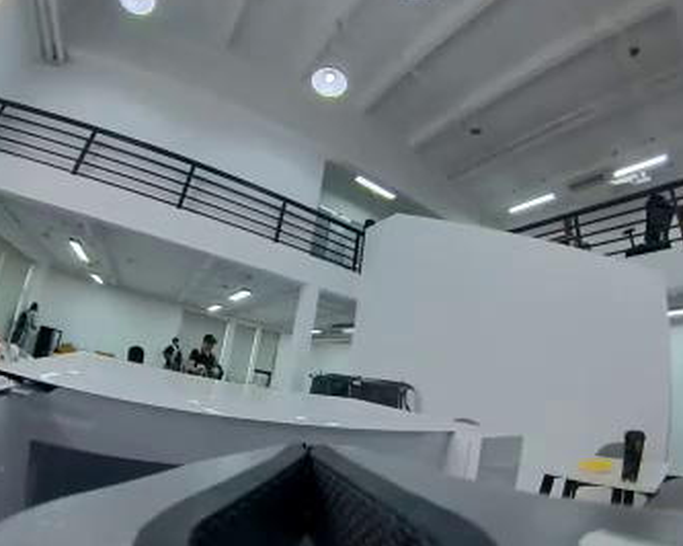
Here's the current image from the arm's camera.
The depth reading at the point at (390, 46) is 13.0 feet.
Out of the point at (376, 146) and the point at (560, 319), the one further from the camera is the point at (376, 146).
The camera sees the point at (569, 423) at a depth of 6.1 feet.
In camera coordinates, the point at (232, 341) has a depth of 17.9 feet.
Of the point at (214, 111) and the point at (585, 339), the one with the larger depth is the point at (214, 111).
